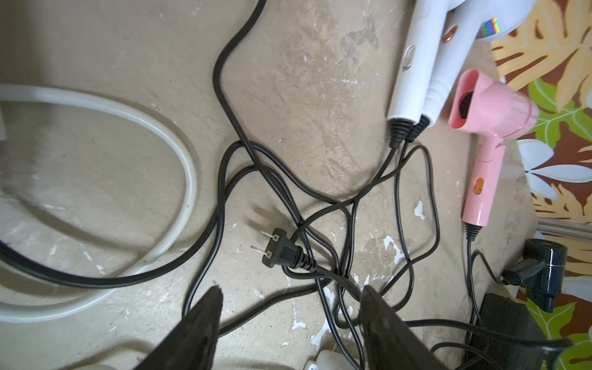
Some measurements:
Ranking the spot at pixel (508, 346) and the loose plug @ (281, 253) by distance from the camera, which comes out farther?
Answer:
the spot at pixel (508, 346)
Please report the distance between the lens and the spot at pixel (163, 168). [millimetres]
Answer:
about 139 mm
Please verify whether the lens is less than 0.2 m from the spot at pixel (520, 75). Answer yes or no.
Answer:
no
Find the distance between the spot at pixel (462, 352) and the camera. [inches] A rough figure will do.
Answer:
about 16 in
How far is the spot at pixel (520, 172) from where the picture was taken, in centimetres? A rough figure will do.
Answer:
about 50 cm
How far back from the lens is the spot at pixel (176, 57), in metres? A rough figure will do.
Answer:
about 0.14 m
